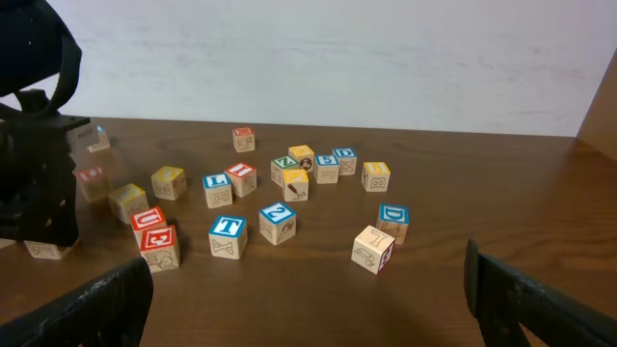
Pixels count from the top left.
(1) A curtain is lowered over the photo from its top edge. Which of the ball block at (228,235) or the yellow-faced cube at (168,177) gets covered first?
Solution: the yellow-faced cube
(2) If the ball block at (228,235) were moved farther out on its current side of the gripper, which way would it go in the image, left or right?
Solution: left
